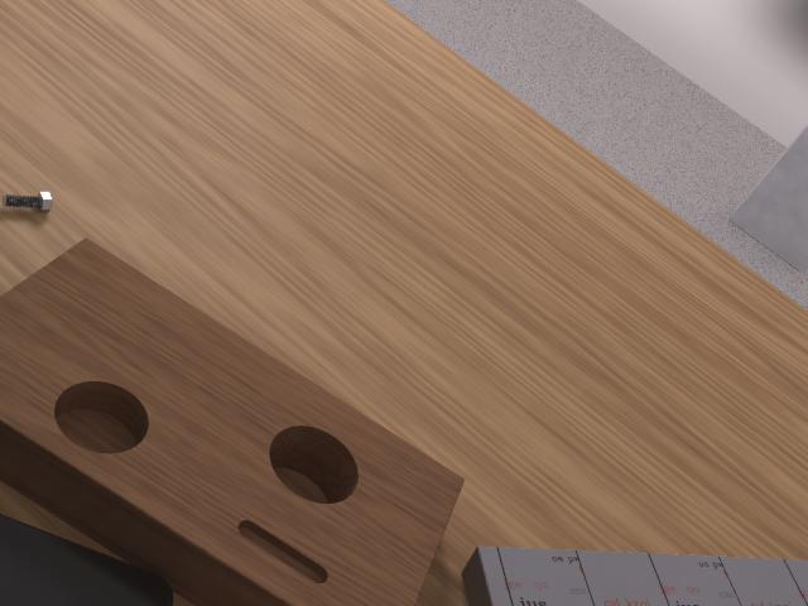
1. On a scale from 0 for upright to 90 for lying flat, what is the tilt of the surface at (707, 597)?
Around 81 degrees
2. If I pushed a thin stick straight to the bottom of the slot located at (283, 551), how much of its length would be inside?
Around 5 millimetres
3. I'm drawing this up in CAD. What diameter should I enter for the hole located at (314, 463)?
Around 40 millimetres
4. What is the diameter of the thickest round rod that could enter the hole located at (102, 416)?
Around 35 millimetres
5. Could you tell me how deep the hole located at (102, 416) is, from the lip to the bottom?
Around 17 millimetres
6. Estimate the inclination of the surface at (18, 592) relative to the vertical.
Around 90 degrees
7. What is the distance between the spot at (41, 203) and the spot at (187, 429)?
Around 167 millimetres
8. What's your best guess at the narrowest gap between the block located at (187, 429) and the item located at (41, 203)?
Around 48 millimetres
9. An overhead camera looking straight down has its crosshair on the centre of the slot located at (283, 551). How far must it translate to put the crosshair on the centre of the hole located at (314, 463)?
Around 48 millimetres
